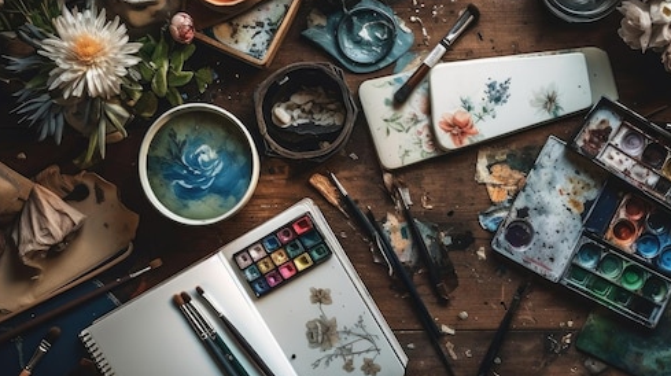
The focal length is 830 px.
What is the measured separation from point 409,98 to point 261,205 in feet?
0.81

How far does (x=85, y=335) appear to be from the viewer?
1.06 m

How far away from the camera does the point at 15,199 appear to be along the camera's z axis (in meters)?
1.08

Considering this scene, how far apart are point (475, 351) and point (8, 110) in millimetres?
706

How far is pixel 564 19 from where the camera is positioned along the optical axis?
1102mm

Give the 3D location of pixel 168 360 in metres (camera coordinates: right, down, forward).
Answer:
(-0.21, 0.22, 1.06)

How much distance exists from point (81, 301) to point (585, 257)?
668 mm

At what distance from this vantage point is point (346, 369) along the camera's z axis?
1.07m

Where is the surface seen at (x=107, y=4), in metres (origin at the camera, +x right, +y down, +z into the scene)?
(-0.28, -0.23, 1.05)

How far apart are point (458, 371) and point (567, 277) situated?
0.62ft

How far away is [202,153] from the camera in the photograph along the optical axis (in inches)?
43.2

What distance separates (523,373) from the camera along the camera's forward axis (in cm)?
110

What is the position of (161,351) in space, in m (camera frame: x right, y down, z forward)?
(-0.22, 0.21, 1.06)

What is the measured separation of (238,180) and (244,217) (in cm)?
6

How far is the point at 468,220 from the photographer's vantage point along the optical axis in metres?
1.12

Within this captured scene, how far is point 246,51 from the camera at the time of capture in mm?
1115

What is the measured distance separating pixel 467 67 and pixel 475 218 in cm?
20

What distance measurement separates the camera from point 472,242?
3.66 ft
